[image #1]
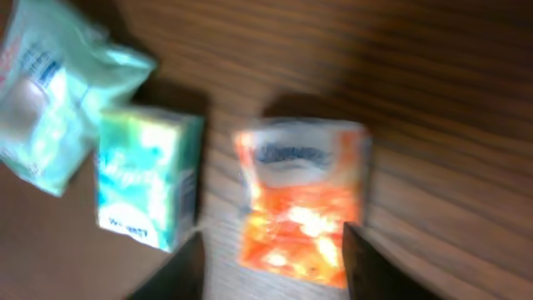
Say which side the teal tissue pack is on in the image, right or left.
Left
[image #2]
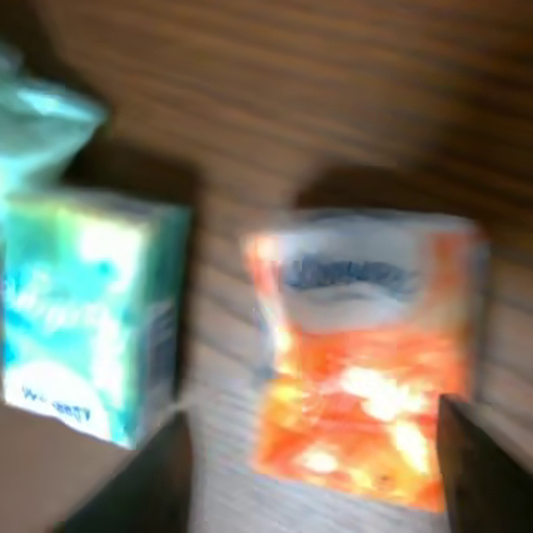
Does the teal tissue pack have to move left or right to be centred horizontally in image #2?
Right
